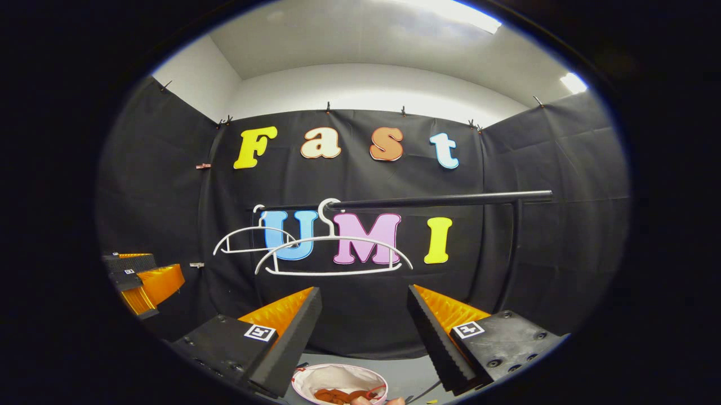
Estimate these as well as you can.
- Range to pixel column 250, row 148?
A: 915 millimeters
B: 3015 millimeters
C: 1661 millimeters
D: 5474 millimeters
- A
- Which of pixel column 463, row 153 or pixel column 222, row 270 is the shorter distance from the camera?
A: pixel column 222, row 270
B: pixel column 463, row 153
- A
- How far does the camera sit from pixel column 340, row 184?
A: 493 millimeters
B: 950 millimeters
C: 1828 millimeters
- B
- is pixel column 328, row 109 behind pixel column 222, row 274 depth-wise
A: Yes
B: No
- A
